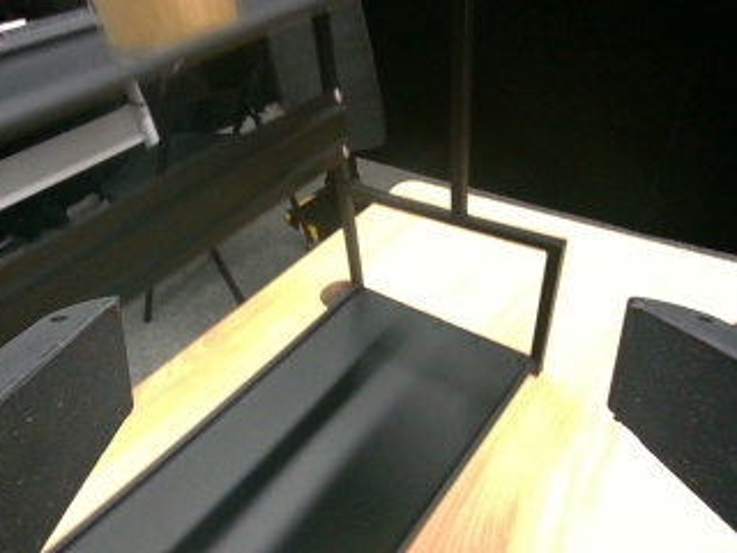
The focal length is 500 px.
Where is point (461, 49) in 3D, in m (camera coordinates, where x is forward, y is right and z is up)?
(0.343, 0.062, 0.153)

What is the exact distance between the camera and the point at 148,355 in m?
1.36

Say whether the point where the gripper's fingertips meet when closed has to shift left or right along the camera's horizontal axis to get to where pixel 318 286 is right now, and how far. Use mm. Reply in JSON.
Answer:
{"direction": "left", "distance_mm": 52}

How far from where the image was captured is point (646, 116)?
3.802ft

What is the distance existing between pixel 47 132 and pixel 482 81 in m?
1.57

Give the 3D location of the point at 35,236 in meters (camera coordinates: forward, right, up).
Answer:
(1.853, -1.311, 0.159)

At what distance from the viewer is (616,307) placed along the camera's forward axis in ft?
1.50

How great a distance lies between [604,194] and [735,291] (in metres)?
0.92

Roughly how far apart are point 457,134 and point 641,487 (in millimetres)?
269

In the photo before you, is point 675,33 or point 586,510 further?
point 675,33

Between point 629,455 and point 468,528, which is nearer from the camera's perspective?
point 468,528

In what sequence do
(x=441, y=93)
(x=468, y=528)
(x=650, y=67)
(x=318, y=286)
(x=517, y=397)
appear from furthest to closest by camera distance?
(x=441, y=93) > (x=650, y=67) > (x=318, y=286) > (x=517, y=397) > (x=468, y=528)

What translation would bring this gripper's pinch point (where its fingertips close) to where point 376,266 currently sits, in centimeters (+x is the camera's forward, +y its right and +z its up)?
(42.4, 0.8, 1.9)

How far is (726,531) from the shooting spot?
31.0 cm

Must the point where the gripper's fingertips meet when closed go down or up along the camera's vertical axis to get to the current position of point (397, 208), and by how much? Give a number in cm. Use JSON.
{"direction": "up", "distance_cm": 6.3}

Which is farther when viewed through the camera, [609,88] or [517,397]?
[609,88]

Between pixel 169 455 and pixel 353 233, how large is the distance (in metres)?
0.24

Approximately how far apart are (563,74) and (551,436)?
108.1 centimetres

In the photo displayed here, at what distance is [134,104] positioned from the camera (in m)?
1.82

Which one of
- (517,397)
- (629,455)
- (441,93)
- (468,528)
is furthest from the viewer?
(441,93)

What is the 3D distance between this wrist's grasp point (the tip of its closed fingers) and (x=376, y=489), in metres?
0.25

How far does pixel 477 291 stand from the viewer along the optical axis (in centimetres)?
49.1

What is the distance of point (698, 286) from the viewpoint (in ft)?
1.54

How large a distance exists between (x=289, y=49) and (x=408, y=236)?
39.58 inches

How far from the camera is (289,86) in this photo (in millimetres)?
1416

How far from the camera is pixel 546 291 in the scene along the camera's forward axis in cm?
36.7

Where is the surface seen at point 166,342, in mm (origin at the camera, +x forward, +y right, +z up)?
(1394, -582, -189)
